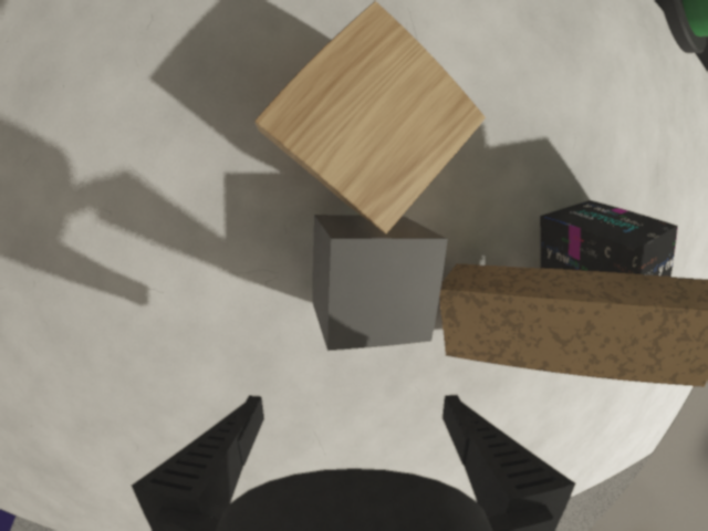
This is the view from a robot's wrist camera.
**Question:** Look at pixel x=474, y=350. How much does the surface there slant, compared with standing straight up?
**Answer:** 41 deg.

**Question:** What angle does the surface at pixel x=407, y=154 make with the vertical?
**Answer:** 90 deg.

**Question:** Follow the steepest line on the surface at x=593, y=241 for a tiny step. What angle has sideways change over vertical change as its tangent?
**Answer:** 0 deg.

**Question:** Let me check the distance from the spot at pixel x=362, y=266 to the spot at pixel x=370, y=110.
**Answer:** 2 inches.

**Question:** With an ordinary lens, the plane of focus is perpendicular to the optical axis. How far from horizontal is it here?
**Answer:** 24 deg.

